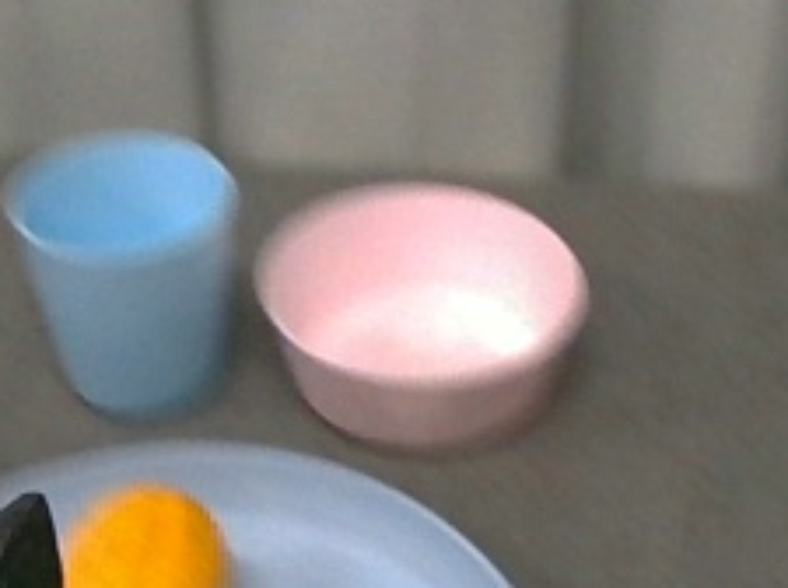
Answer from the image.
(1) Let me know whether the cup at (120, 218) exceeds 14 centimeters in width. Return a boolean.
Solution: false
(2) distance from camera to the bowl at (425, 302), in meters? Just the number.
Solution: 0.576
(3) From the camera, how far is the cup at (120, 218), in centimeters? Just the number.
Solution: 53.7
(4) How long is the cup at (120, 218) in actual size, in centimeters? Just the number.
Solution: 10.5
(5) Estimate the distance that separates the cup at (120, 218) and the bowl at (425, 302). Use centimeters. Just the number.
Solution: 12.7
